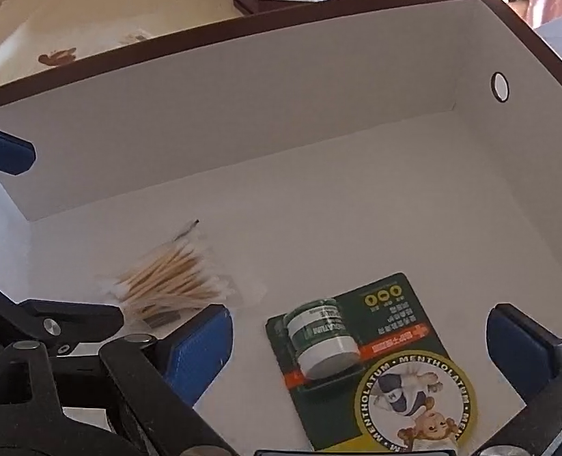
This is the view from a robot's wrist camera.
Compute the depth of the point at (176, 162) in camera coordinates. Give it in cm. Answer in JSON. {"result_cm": 33.9}
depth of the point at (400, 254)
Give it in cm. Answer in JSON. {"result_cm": 29.9}
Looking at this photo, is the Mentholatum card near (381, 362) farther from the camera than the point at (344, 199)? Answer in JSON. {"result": false}
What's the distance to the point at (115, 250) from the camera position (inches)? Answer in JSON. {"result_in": 12.7}
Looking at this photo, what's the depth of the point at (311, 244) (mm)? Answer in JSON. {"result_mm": 310}
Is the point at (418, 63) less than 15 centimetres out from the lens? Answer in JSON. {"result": false}
